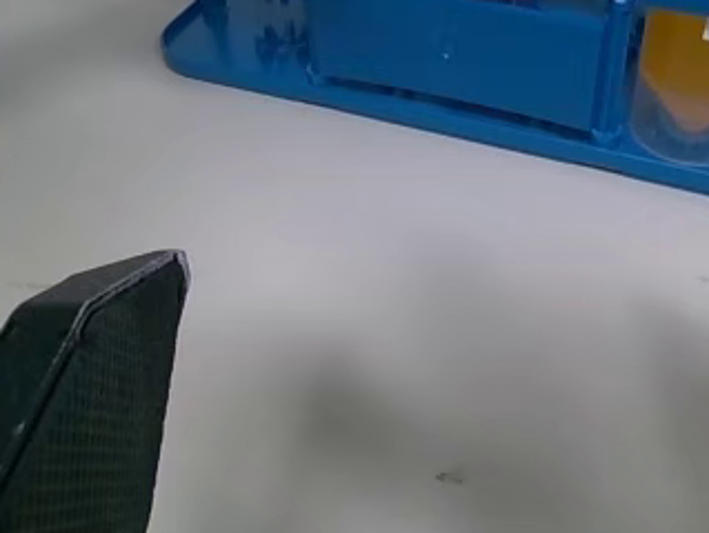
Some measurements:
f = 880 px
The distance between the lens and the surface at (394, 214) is 188 mm.
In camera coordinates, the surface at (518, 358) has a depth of 156 mm.
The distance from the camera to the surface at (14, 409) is 67 mm.
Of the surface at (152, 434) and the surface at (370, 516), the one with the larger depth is the surface at (370, 516).
